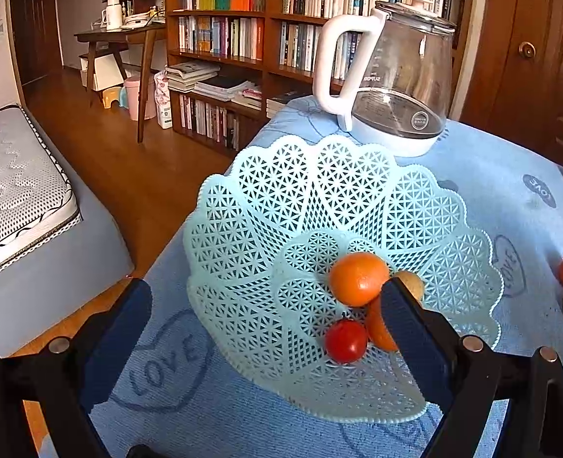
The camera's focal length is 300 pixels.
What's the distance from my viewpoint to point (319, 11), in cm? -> 100.0 centimeters
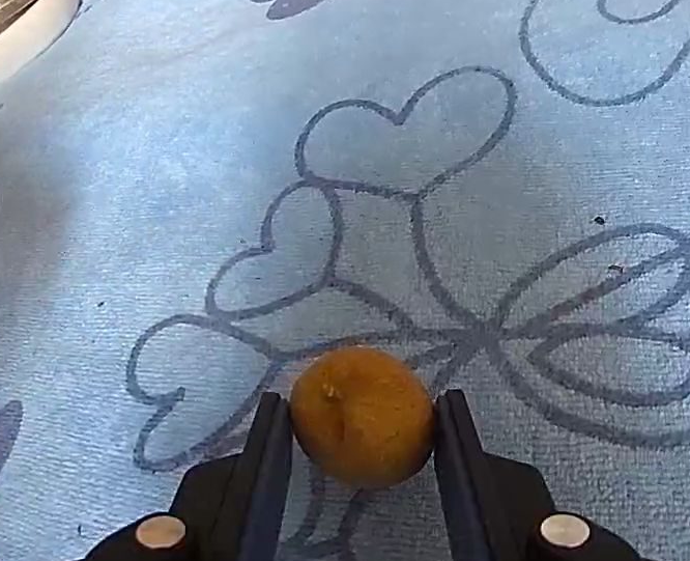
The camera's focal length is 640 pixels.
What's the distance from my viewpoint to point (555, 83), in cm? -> 20.4 centimeters
